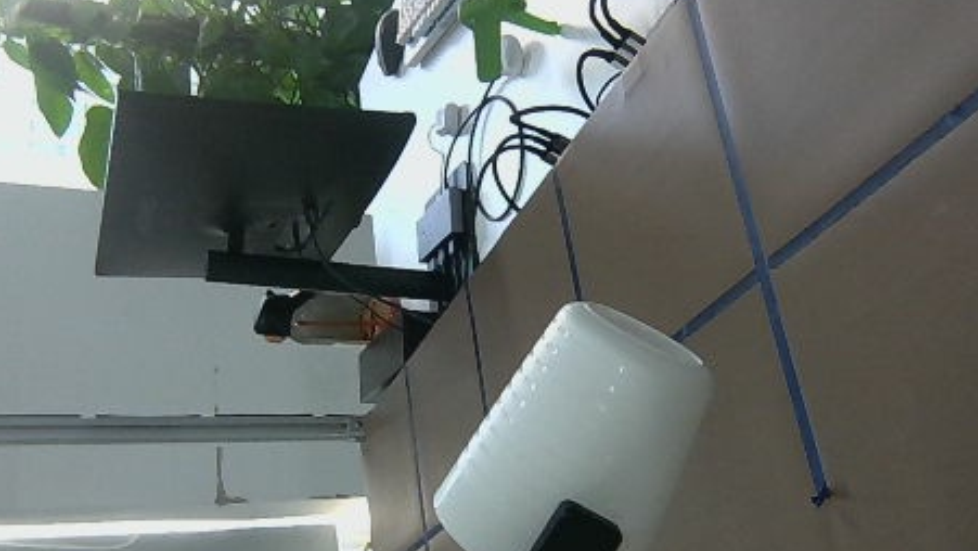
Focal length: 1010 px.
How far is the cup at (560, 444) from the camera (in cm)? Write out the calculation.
Physical size ≈ 6.6 cm
Opposite edges: (488, 414), (672, 492)
Size in pixels = sqrt((672 - 488)^2 + (492 - 414)^2) = 200 px
Depth = focal length * physical size / size in pixels = 1010 * 6.6 / 200 = 33.3 cm
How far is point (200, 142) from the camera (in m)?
1.105
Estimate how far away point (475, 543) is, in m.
0.325
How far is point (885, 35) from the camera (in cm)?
57.3
